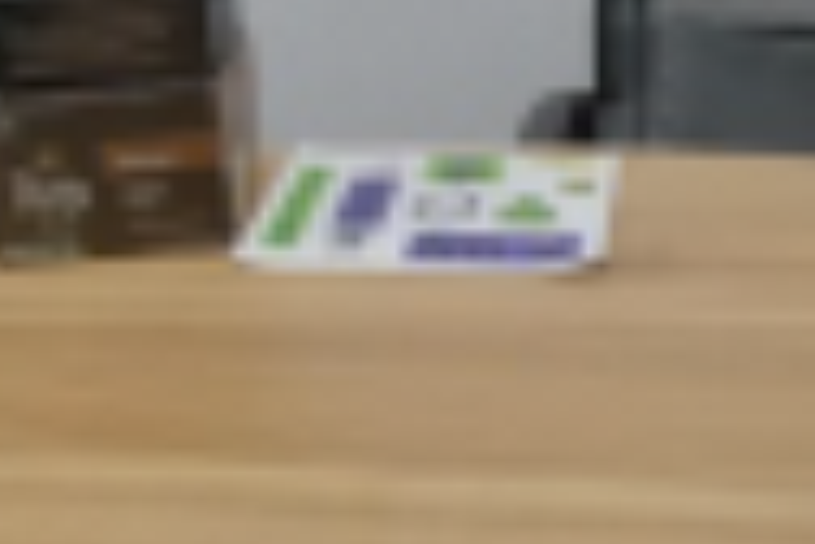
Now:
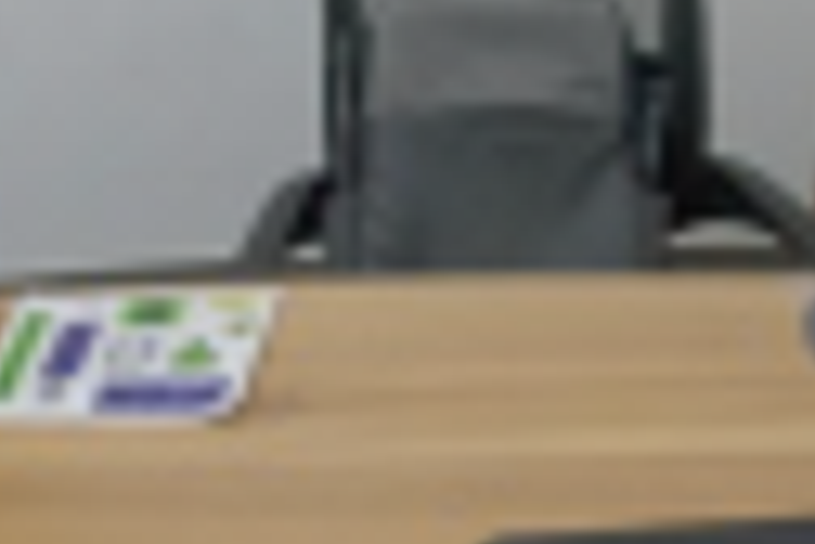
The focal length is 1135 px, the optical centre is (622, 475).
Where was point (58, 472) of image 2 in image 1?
[370, 323]
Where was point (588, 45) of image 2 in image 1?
out of view
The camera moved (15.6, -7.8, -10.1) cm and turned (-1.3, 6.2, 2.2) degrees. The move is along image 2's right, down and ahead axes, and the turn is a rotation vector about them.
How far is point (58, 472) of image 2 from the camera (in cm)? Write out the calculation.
Match in image 1: (370, 323)
Lens distortion: too large to triangulate
Estimated depth ≈ 61.9 cm
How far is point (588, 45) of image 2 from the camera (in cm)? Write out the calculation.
Match in image 1: out of view, so can't triangulate
Estimated depth ≈ 109.1 cm
